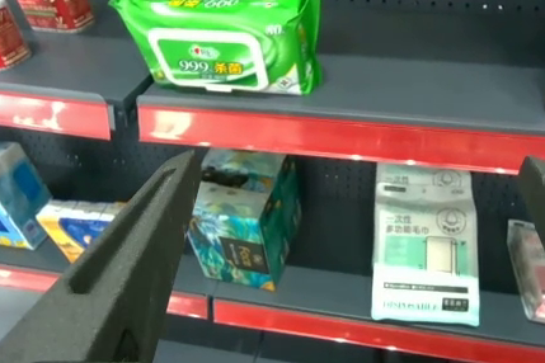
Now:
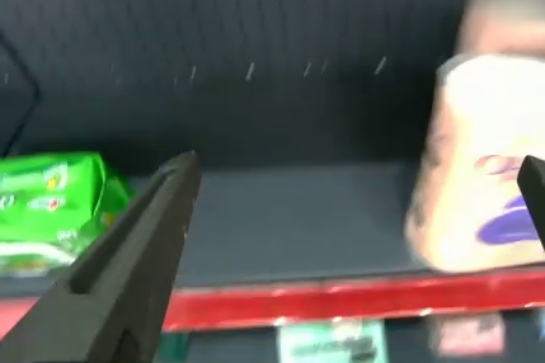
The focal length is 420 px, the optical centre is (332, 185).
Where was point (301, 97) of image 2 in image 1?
[443, 22]
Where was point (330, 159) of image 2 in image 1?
[471, 59]
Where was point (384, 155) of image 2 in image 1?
[521, 62]
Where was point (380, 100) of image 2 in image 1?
[516, 30]
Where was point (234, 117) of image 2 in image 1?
[384, 29]
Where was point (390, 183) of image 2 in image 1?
[528, 79]
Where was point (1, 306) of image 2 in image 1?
[195, 107]
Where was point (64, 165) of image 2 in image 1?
out of view
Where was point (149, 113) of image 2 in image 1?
hidden
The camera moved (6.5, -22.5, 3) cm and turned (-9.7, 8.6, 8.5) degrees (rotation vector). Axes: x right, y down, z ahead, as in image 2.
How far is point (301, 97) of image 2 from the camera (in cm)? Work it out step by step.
Match in image 1: (443, 22)
Lens distortion: small
Without the rotation = (443, 22) rotated by (9.7, -8.6, -8.5) degrees = (352, -72)
Parallax in y = -72 - 97 = -169 px
Pixels from centre = -72 - 185 = -257 px
Depth = (focal length * move down - pixels from centre * move ahead) / parallax = (420 * (-22.5) - (-257) * 3) / (-169) = (-9450 - (-771)) / (-169) = -8679 / (-169) = 51.4 cm
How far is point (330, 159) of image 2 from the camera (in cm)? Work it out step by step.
Match in image 1: (471, 59)
Lens distortion: small
Without the rotation = (471, 59) rotated by (9.7, -8.6, -8.5) degrees = (385, -33)
Parallax in y = -33 - 159 = -192 px
Pixels from centre = -33 - 185 = -218 px
Depth = (focal length * move down - pixels from centre * move ahead) / parallax = (420 * (-22.5) - (-218) * 3) / (-192) = (-9450 - (-654)) / (-192) = -8796 / (-192) = 45.8 cm
